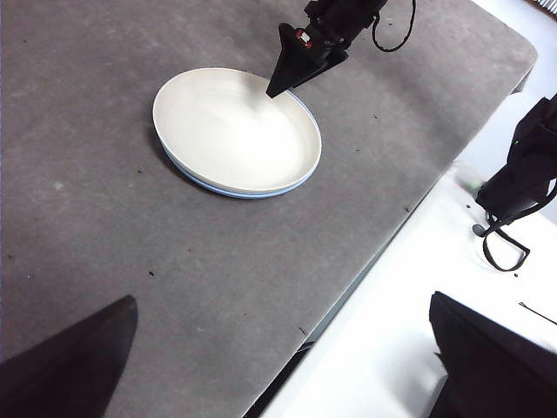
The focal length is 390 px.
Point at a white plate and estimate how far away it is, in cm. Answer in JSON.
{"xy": [248, 143], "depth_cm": 49.3}
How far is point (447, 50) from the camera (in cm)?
74.1
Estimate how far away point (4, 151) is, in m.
0.409
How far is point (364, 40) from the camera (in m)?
0.688
